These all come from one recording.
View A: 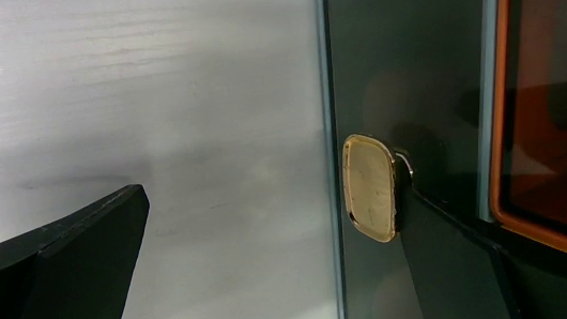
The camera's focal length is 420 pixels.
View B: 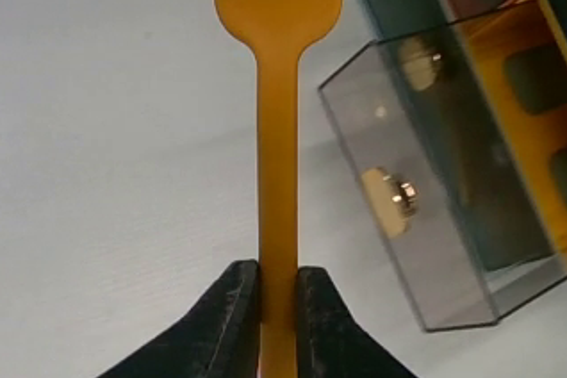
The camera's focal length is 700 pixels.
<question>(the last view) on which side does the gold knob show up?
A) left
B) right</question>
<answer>B) right</answer>
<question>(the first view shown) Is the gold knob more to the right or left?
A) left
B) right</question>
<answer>B) right</answer>
